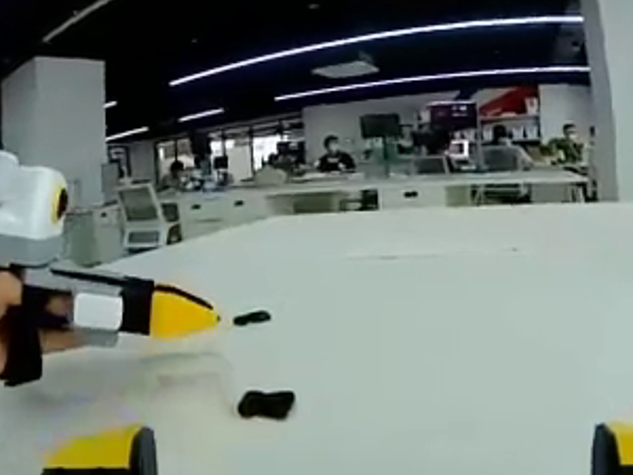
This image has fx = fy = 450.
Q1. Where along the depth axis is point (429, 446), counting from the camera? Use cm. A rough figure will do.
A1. Around 19 cm

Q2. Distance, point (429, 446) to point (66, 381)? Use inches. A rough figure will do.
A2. Around 11 in

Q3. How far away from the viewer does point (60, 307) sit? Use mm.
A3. Around 261 mm

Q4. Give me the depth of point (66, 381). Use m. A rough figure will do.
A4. Around 0.30 m

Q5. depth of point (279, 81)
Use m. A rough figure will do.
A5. Around 5.23 m

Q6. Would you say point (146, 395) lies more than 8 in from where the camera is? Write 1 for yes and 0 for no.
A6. 1

